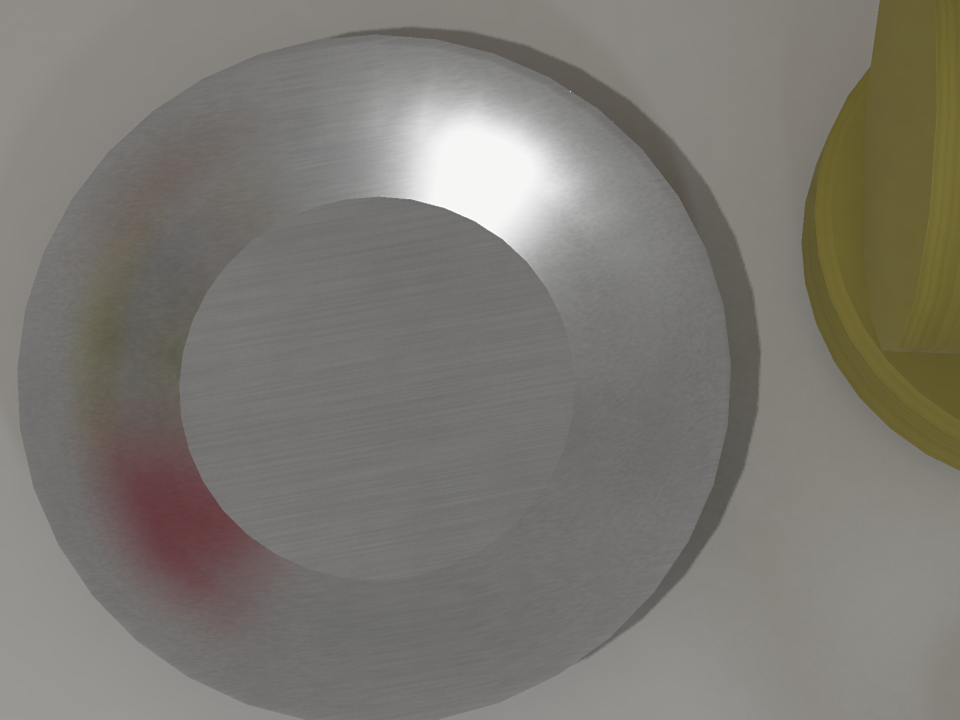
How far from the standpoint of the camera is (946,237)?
566mm

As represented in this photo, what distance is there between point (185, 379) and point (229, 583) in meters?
0.062

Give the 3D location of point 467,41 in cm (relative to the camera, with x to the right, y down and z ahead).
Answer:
(-0.4, -9.6, 71.7)

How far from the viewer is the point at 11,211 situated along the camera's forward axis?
0.703 meters

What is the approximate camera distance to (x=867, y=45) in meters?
0.718

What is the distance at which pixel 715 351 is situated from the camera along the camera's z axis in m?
0.669

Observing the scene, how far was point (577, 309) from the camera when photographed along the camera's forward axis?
690 millimetres

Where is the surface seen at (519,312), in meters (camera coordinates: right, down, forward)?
(0.011, -0.014, 0.691)

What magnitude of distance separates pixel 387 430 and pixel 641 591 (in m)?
0.089

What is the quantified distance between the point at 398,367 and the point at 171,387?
65 mm

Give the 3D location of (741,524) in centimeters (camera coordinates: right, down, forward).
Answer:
(7.5, 4.7, 68.0)

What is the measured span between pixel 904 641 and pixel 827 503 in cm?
4.4

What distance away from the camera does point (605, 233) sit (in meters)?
0.688

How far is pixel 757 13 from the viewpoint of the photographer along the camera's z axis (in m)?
0.720

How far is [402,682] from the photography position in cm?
64.9

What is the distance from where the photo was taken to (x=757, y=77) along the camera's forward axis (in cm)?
71.5

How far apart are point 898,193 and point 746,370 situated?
0.100m

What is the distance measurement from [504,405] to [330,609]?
0.253 ft
